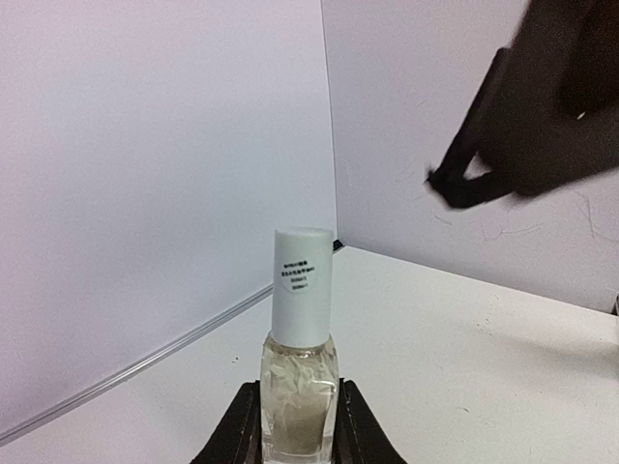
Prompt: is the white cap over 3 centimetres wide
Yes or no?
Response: no

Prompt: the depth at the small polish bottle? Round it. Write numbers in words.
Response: eight centimetres

